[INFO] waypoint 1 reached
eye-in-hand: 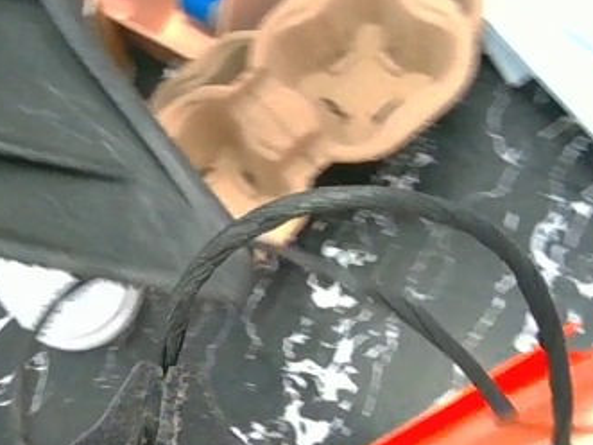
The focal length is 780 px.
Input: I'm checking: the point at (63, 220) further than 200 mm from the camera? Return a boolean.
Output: false
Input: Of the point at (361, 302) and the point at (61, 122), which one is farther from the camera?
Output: the point at (361, 302)
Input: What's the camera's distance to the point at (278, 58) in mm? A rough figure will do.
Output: approx. 446 mm
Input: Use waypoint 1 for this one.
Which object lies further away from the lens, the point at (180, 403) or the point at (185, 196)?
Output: the point at (185, 196)
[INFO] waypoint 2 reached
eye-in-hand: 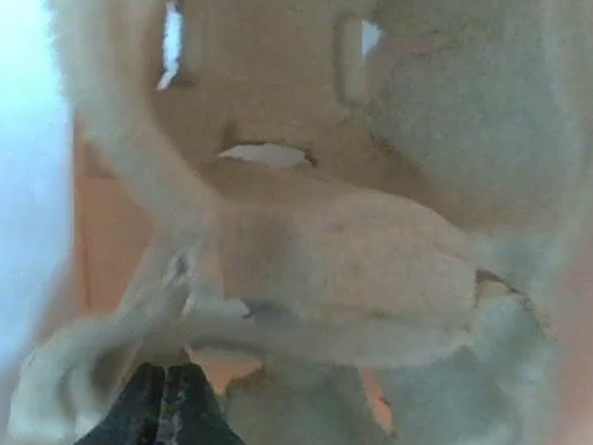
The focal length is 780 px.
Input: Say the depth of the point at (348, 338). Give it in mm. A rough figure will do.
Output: approx. 132 mm
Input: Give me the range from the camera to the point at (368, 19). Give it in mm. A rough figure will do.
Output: approx. 171 mm
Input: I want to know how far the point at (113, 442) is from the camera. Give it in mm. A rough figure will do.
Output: approx. 96 mm
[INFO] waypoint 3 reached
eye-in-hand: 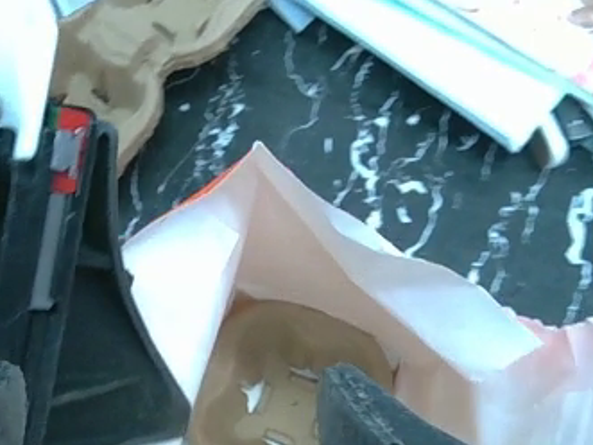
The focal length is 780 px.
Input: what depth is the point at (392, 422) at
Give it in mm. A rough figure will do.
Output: approx. 111 mm
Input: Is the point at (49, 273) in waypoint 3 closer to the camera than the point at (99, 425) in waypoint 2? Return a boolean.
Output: false
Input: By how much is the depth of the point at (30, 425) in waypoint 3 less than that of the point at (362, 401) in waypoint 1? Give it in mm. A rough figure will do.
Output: 277 mm
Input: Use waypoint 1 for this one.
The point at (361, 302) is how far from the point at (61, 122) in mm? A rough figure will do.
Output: approx. 333 mm
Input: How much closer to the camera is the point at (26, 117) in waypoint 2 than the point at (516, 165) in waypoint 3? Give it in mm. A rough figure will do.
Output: 334 mm
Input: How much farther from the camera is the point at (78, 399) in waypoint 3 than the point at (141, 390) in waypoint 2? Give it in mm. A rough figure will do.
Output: 99 mm
